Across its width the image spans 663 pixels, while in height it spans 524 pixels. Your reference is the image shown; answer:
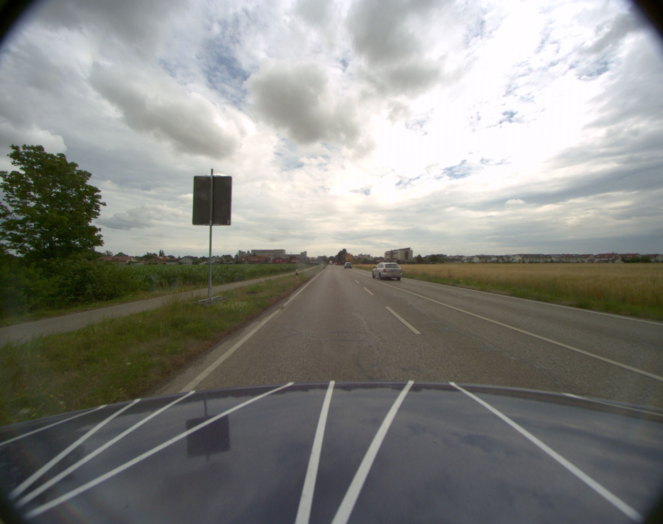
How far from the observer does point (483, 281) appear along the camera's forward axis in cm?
1396

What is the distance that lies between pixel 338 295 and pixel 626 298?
10056 millimetres

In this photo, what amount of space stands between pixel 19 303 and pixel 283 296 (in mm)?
8383

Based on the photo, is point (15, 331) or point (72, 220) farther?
point (72, 220)

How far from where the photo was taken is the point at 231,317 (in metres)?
6.38

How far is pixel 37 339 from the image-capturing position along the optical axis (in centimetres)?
534

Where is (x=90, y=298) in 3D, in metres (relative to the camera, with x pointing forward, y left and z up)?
(9.47, 9.83, -1.36)

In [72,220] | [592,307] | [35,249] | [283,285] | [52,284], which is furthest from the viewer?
[283,285]

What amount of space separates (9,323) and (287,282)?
11.7 m

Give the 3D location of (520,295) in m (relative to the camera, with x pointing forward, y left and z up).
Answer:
(10.07, -8.11, -1.34)

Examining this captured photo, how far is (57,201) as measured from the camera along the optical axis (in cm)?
1059

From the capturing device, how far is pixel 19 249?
32.5 ft

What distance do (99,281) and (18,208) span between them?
15.9 ft

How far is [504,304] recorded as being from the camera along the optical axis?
9.02 m

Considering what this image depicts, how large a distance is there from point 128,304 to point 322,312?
8360mm

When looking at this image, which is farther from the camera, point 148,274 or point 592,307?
point 148,274

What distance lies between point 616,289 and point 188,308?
13799 mm

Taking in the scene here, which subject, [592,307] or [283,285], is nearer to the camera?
[592,307]

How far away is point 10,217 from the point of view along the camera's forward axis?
979 cm

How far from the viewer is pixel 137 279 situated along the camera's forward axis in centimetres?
1454

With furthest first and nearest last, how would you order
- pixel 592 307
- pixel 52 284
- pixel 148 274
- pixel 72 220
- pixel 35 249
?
pixel 148 274
pixel 72 220
pixel 35 249
pixel 52 284
pixel 592 307

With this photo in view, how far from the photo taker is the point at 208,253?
7291mm

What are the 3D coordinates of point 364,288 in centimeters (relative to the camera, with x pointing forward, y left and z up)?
(1445, -196, -146)
